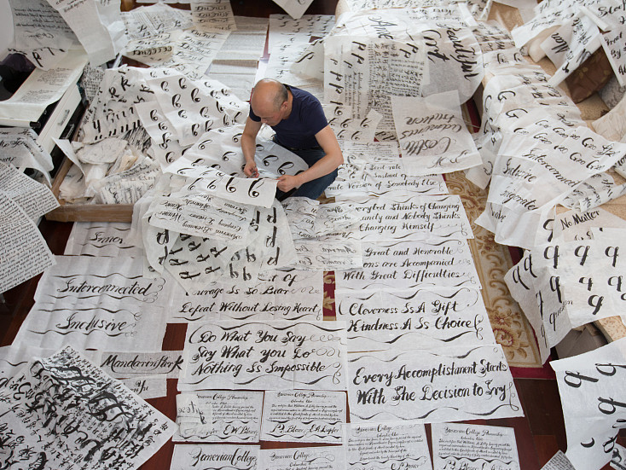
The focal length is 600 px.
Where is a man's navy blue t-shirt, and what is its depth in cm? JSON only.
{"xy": [299, 121], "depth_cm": 270.1}
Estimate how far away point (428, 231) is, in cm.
289.8
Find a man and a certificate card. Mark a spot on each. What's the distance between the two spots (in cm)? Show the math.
Man: pixel (292, 136), depth ~ 283.8 cm
Certificate card: pixel (476, 453), depth ~ 220.1 cm
Offset in the image plane ~ 147.8 cm
Depth offset = 283.8 - 220.1 = 63.7 cm
Straight-line distance = sqrt(offset in the image plane**2 + depth offset**2) = sqrt(147.8**2 + 63.7**2) = 160.9 cm
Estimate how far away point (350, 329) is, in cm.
250.8
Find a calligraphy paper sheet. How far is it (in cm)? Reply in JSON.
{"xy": [431, 385], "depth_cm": 235.4}
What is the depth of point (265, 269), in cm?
268.3
